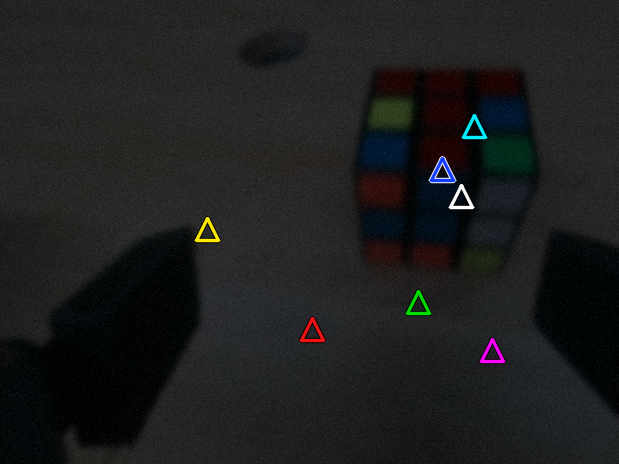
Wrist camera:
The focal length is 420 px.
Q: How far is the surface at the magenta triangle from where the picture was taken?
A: approximately 14.7 cm
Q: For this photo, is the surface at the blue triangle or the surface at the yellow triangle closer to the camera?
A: the surface at the blue triangle
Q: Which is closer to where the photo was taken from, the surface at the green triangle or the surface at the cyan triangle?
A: the surface at the cyan triangle
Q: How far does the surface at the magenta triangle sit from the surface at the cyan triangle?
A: approximately 7.9 cm
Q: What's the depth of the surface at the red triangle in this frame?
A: approximately 16.3 cm
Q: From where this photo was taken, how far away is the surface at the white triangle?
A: approximately 13.4 cm
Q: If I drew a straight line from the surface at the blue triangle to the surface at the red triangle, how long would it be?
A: approximately 7.8 cm
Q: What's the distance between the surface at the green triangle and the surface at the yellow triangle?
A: approximately 10.3 cm
